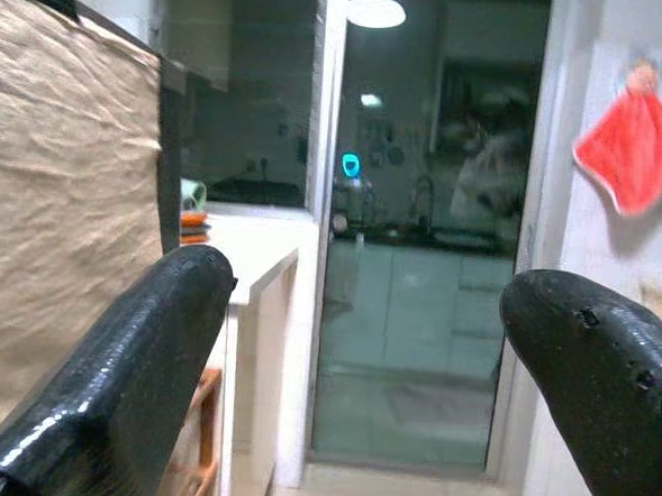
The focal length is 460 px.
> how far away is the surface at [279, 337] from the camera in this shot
110.7 cm
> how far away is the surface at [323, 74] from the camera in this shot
111.0 cm
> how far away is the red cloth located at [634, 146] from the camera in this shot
96.7 cm
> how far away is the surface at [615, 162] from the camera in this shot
98.3 cm
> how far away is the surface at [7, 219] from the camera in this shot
32.8 cm
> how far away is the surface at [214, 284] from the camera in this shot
9.4 cm
